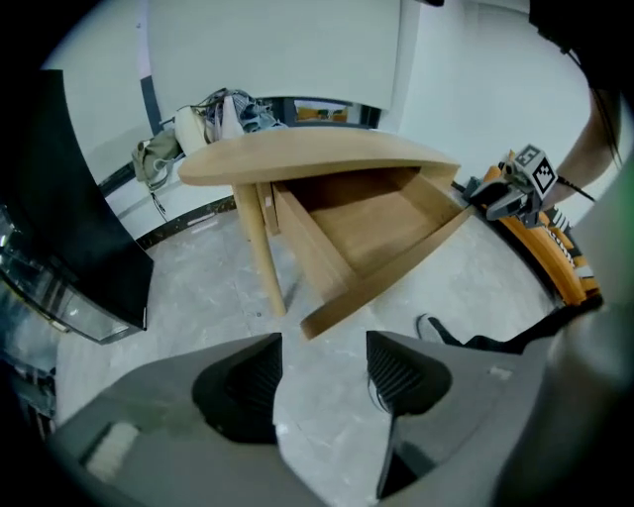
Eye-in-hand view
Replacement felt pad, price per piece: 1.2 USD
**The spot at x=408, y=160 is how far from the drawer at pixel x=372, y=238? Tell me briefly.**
The distance separating the drawer at pixel x=372, y=238 and the spot at x=408, y=160 is roughly 16.8 centimeters.

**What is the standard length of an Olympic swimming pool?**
An Olympic swimming pool is 50 metres long.

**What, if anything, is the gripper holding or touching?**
The gripper is not holding anything.

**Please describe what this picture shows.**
A wide-angle view past a gripper's two dark fingers shows a light wooden table with an open, empty drawer on a grey floor, with a person's arm and a device bearing a black-and-white marker at the right.

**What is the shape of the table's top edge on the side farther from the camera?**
Curved and rounded

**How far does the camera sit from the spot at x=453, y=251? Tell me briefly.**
The spot at x=453, y=251 lies at roughly 70.2 centimeters from the camera.

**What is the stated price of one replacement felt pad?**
The stated price is 1.2 USD per piece.

